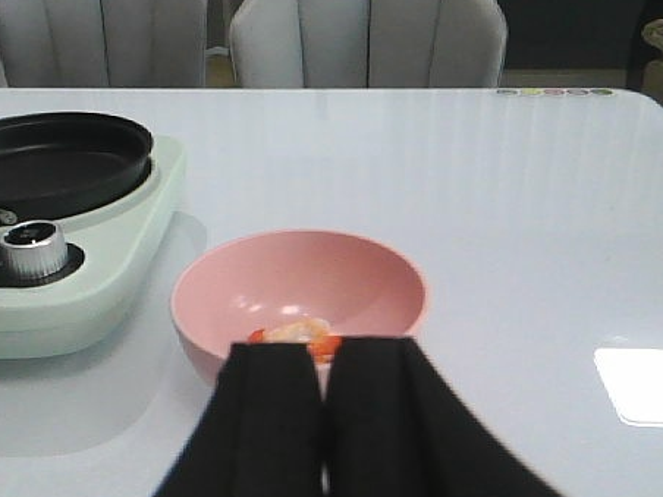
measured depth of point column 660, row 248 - 21 in
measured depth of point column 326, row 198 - 24 in
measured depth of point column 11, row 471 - 14 in
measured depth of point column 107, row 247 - 16 in
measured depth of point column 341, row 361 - 4 in
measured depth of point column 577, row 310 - 18 in
